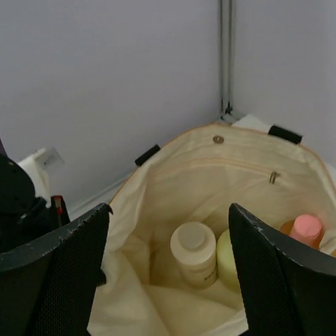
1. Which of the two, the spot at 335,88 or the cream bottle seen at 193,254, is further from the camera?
The spot at 335,88.
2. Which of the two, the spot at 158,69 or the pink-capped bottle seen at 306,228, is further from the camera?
The spot at 158,69.
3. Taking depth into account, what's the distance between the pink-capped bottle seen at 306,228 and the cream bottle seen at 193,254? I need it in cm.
15.8 cm.
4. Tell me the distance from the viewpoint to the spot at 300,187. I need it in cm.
31.8 cm.
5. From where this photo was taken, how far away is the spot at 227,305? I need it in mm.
435 mm.
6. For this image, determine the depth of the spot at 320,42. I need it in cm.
47.8 cm.
